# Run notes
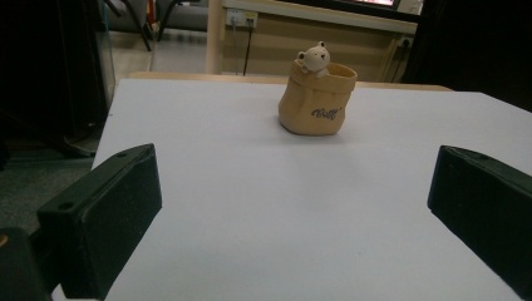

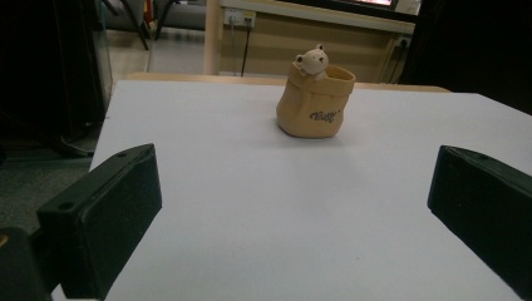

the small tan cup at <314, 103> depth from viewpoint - 0.310 metres
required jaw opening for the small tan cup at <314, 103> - 0.076 metres
